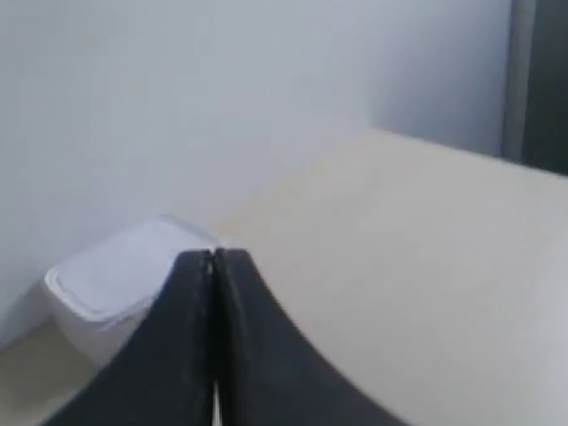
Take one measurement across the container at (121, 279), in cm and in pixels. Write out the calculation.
True span ≈ 18.5 cm
Edge pixels: (63, 333), (169, 217)
Apparent span = √((169 - 63)² + (333 - 217)²) = 157 px
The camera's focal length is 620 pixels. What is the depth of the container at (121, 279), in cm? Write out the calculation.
Distance = focal length × true span / apparent span = 620 × 18.5 / 157 = 73.1 cm
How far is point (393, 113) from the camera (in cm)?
114.4
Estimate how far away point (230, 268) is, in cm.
10.5
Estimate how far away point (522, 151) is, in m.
1.58
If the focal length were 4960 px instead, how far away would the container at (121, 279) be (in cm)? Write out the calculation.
Distance = focal length × true span / apparent span = 4960 × 18.5 / 157 = 584.5 cm
